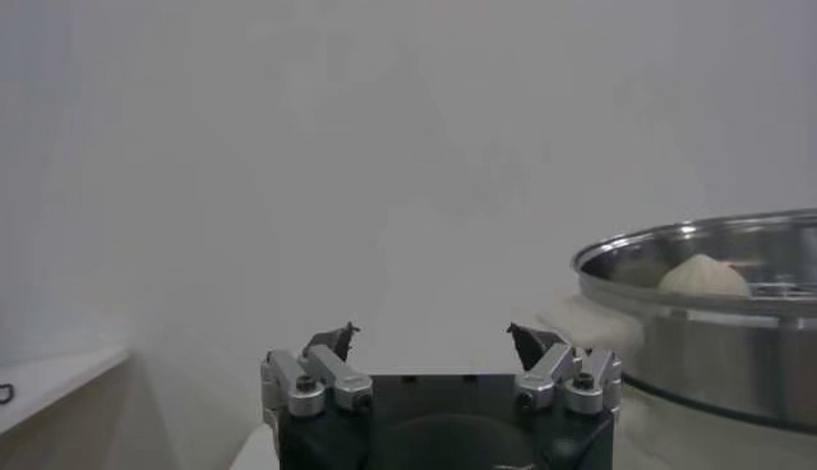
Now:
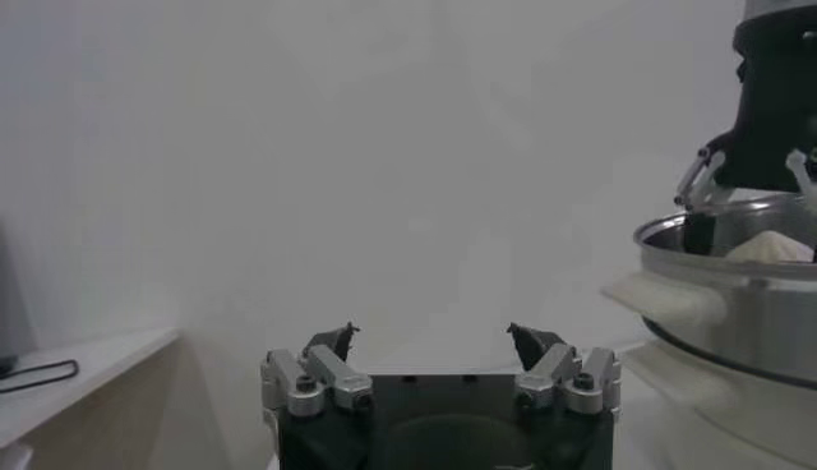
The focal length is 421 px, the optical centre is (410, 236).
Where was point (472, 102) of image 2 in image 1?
[430, 123]
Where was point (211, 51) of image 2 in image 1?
[166, 67]
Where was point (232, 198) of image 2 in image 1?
[188, 215]
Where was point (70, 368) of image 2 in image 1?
[7, 393]
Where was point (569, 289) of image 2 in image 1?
[526, 306]
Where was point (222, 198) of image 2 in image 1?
[177, 215]
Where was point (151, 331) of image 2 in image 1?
[100, 351]
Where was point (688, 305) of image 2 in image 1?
[611, 333]
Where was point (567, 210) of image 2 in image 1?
[522, 228]
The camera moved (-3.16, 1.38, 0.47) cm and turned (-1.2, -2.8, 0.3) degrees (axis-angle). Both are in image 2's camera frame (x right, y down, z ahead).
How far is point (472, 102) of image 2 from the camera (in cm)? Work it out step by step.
Same point in image 1: (430, 123)
Lens distortion: small
With the camera's turn undone = (430, 123) rotated by (1.2, 2.8, -0.3) degrees = (450, 113)
Disparity in x = 450 - 472 = -22 px
Pixels from centre = 450 - 410 = 40 px
Depth = (focal length × move right - pixels from centre × move ahead) / disparity = (421 × (-3.16) - 40 × 0.47) / (-22) = (-1330.36 - 18.8) / (-22) = -1349.16 / (-22) = 61.3 cm
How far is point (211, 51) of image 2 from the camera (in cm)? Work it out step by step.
Same point in image 1: (166, 67)
Lens distortion: small
With the camera's turn undone = (166, 67) rotated by (1.2, 2.8, -0.3) degrees = (190, 63)
Disparity in x = 190 - 211 = -21 px
Pixels from centre = 190 - 410 = -220 px
Depth = (focal length × move right - pixels from centre × move ahead) / disparity = (421 × (-3.16) - (-220) × 0.47) / (-21) = (-1330.36 - (-103.4)) / (-21) = -1226.96 / (-21) = 58.4 cm
